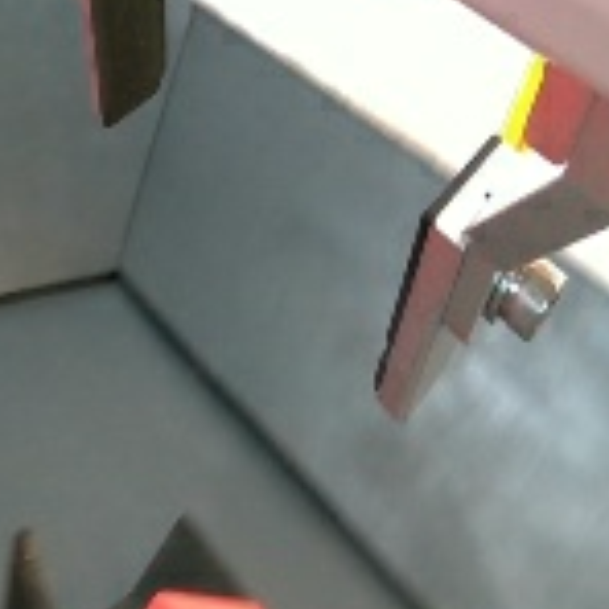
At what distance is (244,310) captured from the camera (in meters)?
0.478

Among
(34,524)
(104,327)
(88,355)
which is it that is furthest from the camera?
(104,327)

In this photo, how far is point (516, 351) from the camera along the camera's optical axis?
0.438 metres

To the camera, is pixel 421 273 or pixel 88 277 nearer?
pixel 421 273

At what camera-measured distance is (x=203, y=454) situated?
1.359 feet

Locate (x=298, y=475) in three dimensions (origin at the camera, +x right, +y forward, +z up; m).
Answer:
(-0.005, 0.429, -0.085)

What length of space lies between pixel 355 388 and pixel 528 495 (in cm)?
11.5

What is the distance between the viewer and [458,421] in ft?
1.395

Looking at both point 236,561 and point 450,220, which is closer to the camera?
point 450,220

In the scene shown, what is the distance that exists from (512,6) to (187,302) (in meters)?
0.430

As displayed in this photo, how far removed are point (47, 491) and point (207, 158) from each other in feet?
0.884

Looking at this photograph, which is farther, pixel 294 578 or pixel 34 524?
pixel 294 578

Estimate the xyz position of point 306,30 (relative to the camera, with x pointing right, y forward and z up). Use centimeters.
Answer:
(0.0, 64.2, 19.9)

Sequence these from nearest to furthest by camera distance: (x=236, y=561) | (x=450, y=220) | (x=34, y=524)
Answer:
(x=450, y=220)
(x=34, y=524)
(x=236, y=561)

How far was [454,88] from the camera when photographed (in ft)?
1.904

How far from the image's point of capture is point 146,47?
155mm

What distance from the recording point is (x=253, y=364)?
461 millimetres

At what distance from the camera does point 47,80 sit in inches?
18.71

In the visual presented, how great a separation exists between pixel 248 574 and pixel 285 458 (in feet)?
0.276

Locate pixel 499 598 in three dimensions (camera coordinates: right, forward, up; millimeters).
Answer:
(111, 383, -127)

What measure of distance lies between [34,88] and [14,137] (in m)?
0.037

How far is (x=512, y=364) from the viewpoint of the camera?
0.435 meters

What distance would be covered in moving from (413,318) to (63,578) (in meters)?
0.256
